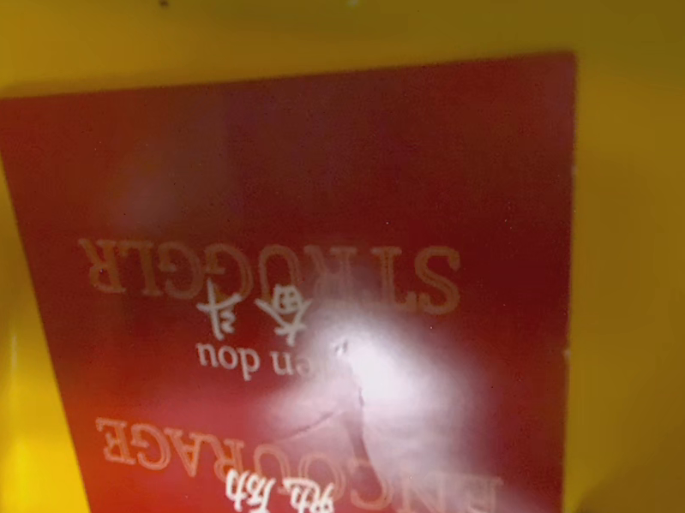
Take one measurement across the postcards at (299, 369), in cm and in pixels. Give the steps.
True span ≈ 8.4 cm
Opposite edges: (54, 369), (567, 369)
Span in the image = 567 − 54 = 513 px
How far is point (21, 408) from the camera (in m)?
0.11
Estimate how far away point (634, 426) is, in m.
0.08
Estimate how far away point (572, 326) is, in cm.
7.9
